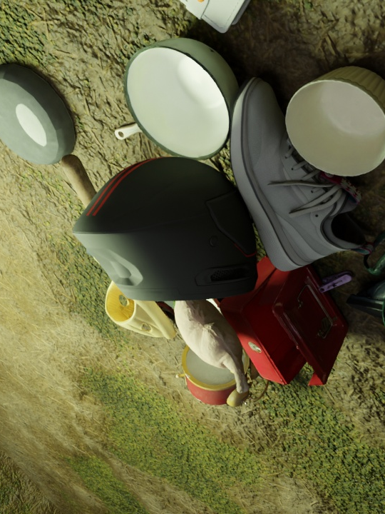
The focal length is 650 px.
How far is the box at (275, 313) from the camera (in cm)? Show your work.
Edges: (257, 265), (328, 376)
Actual size across the line of sight ~ 19.0 cm
Size in the image = sqrt((328 - 257)**2 + (376 - 265)**2) = 132 px
Depth = focal length * actual size / size in the image = 650 * 19.0 / 132 = 93.6 cm
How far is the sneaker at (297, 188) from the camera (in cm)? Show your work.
Edges: (248, 81), (325, 257)
Actual size across the line of sight ~ 23.0 cm
Size in the image = sqrt((325 - 248)**2 + (257 - 81)**2) = 192 px
Depth = focal length * actual size / size in the image = 650 * 23.0 / 192 = 77.9 cm
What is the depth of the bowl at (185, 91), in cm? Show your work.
Edges: (192, 39), (167, 152)
Actual size across the line of sight ~ 14.2 cm
Size in the image = sqrt((192 - 167)**2 + (152 - 39)**2) = 116 px
Depth = focal length * actual size / size in the image = 650 * 14.2 / 116 = 79.6 cm
